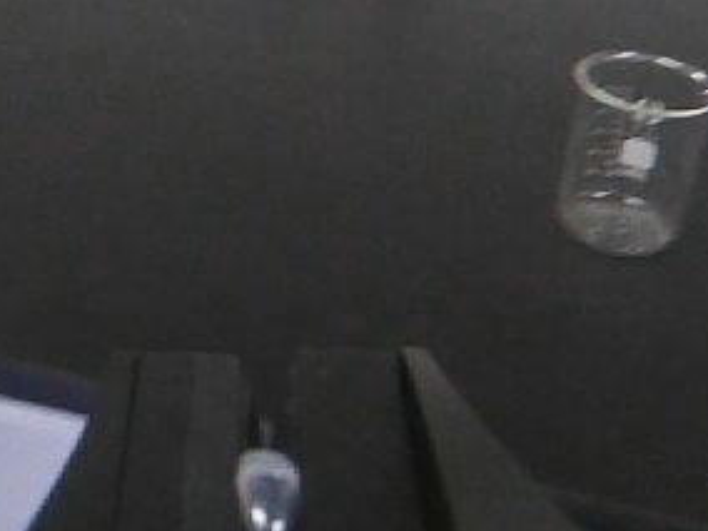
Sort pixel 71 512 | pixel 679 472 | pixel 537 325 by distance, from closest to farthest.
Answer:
pixel 71 512 < pixel 679 472 < pixel 537 325

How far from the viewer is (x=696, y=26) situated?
97.9 cm

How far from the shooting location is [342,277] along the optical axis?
2.144ft

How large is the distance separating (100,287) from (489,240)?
0.218 meters

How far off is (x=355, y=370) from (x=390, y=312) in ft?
1.684

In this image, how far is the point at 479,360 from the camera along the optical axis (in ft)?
1.989

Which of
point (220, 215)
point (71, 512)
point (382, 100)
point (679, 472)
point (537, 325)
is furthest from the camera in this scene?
point (382, 100)

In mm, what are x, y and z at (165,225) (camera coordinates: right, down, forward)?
(-104, -22, 676)

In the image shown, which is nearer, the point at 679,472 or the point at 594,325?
the point at 679,472

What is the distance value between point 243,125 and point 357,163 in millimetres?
83

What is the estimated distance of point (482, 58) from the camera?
2.954 ft

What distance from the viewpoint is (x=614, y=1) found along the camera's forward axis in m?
1.009

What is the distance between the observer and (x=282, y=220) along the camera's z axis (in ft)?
2.275

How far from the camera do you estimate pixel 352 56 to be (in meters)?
0.885

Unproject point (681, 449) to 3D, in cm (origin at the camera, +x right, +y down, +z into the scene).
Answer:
(14.3, 8.0, 57.0)

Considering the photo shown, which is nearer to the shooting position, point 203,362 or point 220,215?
point 203,362

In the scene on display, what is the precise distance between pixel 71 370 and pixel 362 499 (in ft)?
1.608

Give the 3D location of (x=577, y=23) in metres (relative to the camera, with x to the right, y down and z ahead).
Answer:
(0.175, -0.190, 0.965)

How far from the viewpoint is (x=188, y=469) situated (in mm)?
102

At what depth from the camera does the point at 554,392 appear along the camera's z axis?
1.945 feet

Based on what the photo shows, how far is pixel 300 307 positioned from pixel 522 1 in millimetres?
466

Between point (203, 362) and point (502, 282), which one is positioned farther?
point (502, 282)

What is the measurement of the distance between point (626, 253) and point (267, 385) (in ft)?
0.758
